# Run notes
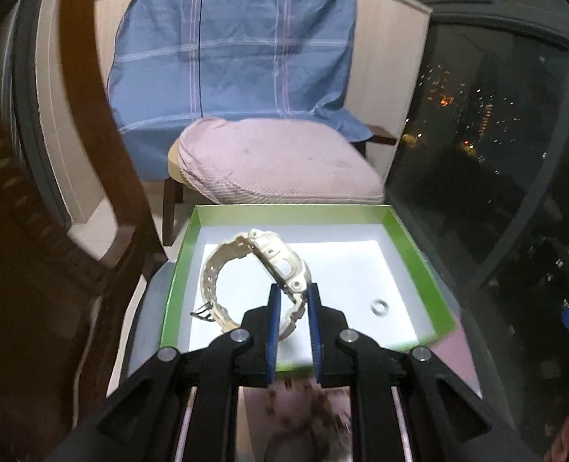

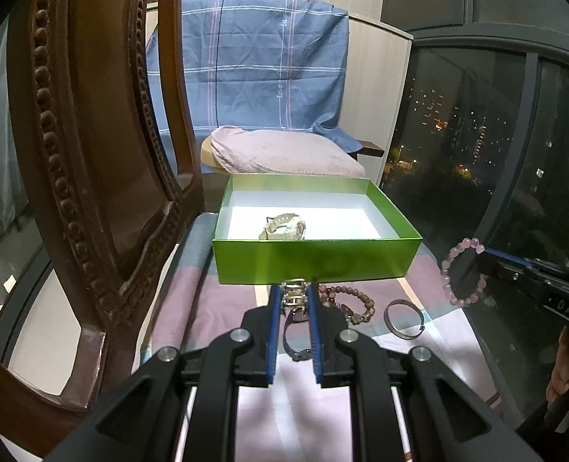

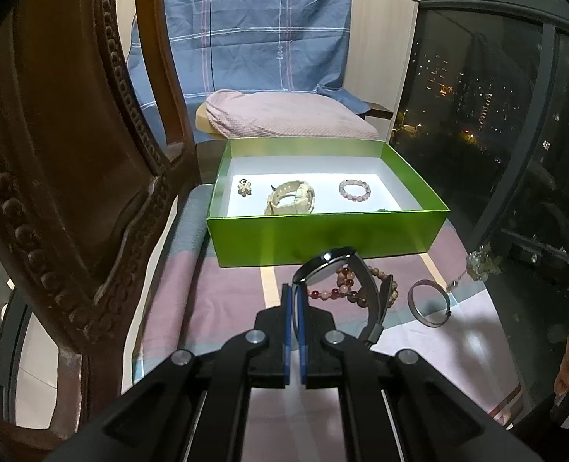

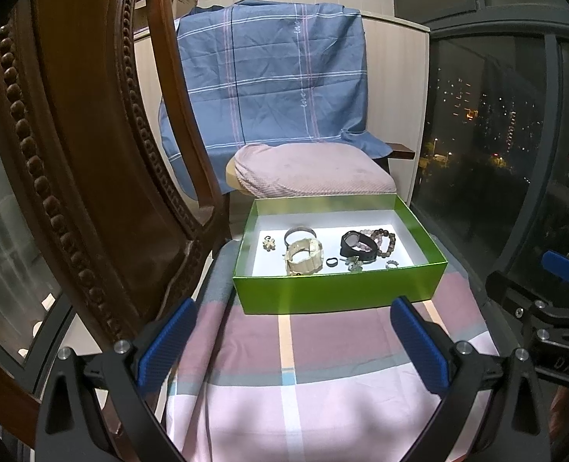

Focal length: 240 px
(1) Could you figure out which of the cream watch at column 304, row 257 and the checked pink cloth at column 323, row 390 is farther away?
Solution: the cream watch
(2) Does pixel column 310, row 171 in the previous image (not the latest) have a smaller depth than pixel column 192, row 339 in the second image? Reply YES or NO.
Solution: NO
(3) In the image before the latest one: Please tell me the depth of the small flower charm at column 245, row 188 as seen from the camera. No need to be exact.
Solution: 0.36 meters
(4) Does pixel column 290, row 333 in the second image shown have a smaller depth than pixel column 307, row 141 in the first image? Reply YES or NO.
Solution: YES
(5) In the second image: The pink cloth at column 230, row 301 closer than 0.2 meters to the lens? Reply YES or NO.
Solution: NO
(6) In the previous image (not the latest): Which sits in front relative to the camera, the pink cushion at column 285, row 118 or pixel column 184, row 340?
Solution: pixel column 184, row 340
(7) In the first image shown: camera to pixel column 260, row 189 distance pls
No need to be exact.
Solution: 0.34 meters
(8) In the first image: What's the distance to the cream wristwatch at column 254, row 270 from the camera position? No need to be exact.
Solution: 0.31 meters
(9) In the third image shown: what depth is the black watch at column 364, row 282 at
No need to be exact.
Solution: 0.13 meters
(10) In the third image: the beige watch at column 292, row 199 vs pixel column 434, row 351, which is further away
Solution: the beige watch at column 292, row 199
